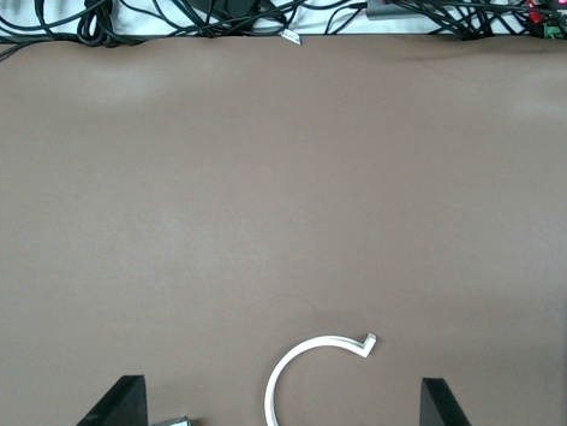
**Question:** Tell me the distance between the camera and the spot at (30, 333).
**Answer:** Approximately 25 inches.

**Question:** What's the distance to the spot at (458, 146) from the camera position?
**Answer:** Approximately 24 inches.

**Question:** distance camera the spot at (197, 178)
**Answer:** Approximately 25 inches.

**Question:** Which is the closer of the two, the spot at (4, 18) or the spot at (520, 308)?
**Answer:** The spot at (520, 308).

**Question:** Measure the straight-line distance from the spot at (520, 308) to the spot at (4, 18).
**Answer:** Approximately 33 inches.

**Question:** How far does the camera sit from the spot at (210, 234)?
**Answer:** Approximately 25 inches.

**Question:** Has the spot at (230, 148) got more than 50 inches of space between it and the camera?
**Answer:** Nope.

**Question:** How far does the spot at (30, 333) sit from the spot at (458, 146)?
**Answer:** Approximately 25 inches.

